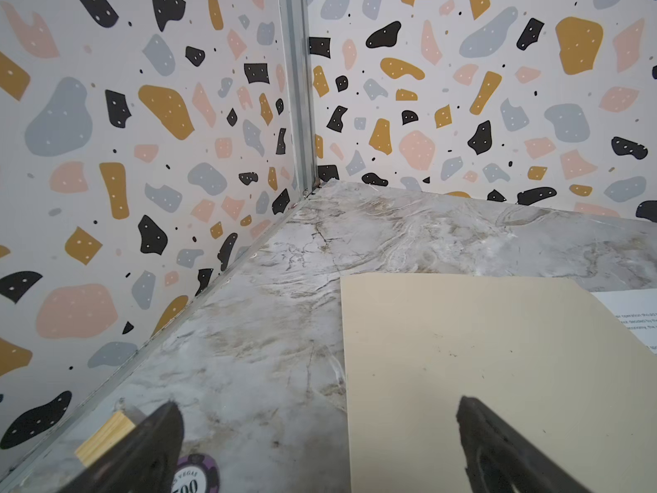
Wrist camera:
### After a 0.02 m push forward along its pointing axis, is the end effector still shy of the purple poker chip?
yes

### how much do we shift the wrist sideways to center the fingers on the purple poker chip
left by 0.076 m

